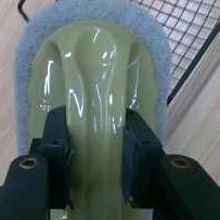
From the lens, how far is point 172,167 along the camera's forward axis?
0.244 ft

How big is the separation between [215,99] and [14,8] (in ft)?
0.970

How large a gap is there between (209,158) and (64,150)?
0.745 feet

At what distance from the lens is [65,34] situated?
0.091 metres

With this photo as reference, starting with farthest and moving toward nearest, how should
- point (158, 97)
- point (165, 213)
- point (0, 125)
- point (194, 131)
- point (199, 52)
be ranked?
point (0, 125), point (194, 131), point (199, 52), point (158, 97), point (165, 213)

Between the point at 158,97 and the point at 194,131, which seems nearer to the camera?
the point at 158,97

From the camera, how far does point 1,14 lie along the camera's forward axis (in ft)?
1.105

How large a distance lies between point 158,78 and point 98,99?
0.186ft

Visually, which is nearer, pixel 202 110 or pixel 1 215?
pixel 1 215

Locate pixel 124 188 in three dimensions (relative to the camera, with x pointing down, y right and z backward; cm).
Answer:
(2.9, 0.5, -8.8)

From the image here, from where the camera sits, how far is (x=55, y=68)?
0.103 meters

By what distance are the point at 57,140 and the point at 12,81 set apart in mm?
273

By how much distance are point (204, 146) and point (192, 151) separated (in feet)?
0.041

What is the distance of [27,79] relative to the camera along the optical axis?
0.118 m

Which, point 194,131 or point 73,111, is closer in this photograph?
point 73,111

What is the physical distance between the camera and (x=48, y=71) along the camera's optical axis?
0.105 meters

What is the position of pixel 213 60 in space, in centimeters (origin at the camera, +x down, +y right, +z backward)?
(-5.4, 11.1, -28.1)

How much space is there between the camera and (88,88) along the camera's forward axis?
0.288 feet

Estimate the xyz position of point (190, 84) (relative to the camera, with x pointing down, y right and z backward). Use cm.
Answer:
(-2.8, 8.7, -28.1)

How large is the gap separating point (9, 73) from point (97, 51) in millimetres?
271

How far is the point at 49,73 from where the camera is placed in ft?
0.345

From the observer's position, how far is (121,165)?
0.293 feet

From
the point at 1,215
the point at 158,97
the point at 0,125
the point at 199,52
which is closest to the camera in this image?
the point at 1,215
